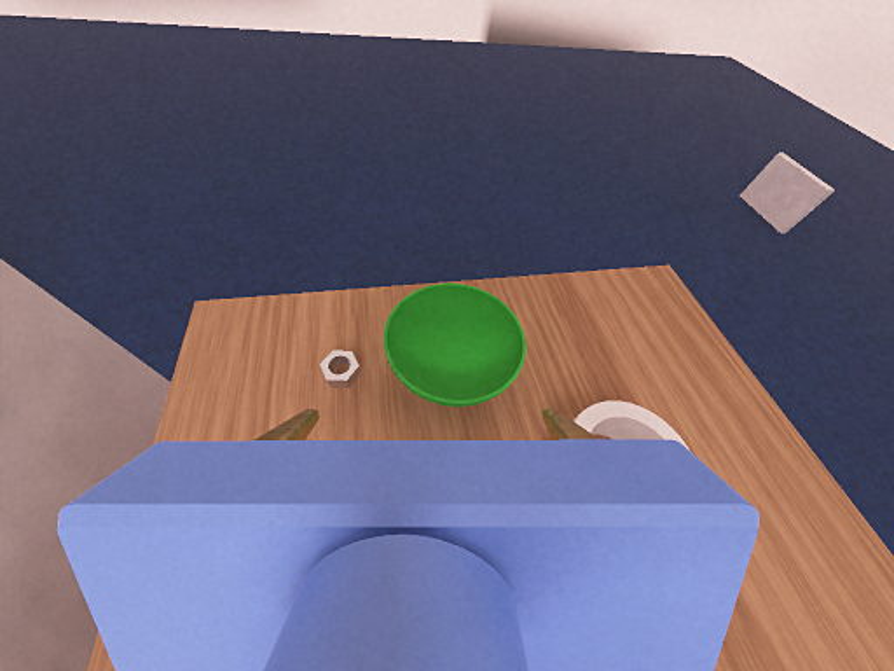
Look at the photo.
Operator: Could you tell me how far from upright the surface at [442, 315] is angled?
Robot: 42 degrees
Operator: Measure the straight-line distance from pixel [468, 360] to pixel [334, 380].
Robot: 5 inches
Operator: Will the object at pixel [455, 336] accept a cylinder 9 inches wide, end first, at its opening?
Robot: no
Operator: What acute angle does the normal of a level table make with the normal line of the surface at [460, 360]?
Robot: 0 degrees
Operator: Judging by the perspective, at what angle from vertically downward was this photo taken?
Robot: 34 degrees
